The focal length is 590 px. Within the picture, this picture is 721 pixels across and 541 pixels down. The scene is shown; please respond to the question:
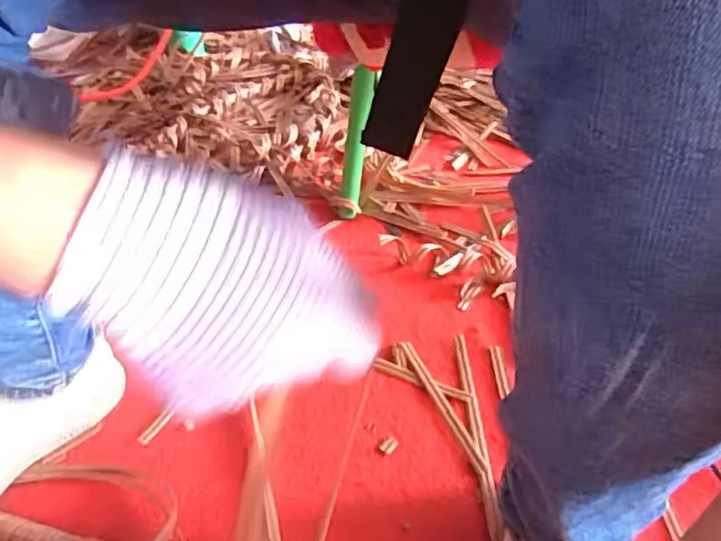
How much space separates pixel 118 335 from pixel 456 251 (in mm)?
552

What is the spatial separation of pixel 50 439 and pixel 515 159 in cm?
73.3

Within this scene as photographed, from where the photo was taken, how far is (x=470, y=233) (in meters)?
0.760

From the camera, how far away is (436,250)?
724 millimetres

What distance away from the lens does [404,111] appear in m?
0.335

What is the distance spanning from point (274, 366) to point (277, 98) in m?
0.842

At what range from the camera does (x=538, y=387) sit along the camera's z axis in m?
0.261

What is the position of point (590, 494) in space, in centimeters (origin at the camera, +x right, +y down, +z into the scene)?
(10.5, 10.3, 27.0)

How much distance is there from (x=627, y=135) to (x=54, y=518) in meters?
0.529

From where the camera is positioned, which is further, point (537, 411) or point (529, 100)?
point (537, 411)

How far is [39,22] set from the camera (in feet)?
1.100

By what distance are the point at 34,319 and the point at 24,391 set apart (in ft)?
0.220

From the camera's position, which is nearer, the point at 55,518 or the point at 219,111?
the point at 55,518

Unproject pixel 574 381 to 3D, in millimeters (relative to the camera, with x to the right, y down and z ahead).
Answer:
(83, 43, 229)

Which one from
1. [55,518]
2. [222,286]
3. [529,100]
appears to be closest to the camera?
[529,100]

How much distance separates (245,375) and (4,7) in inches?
9.66

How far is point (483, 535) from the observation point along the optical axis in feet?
1.590

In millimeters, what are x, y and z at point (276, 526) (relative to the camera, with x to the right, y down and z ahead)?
(-69, 211, 487)

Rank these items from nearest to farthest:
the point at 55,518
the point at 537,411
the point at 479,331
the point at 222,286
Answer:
the point at 222,286 < the point at 537,411 < the point at 55,518 < the point at 479,331

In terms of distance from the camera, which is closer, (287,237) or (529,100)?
(529,100)

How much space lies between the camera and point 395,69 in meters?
0.317

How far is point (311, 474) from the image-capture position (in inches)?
20.71

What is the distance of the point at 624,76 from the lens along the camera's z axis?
0.444ft
